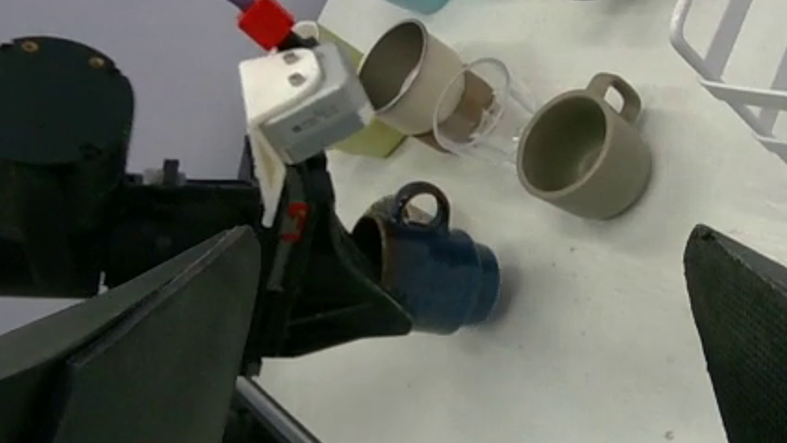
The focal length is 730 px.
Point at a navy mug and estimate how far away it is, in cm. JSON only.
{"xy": [436, 271], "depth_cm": 40.5}
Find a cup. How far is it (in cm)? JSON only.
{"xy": [584, 182], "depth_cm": 38.6}
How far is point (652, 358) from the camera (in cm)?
37.1
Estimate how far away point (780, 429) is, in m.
0.10
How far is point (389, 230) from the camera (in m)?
0.40
